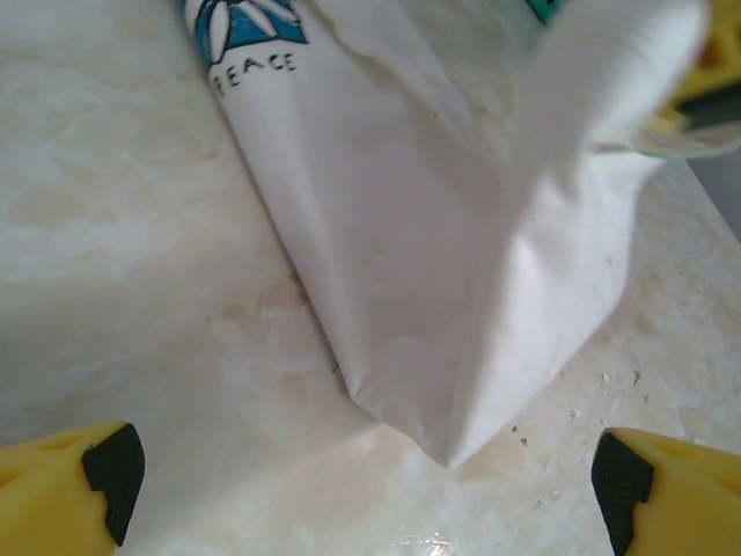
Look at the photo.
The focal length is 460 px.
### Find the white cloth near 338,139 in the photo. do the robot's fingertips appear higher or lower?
lower

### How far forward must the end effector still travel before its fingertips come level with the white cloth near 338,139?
about 0.174 m

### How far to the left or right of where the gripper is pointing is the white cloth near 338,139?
left: 0.015 m

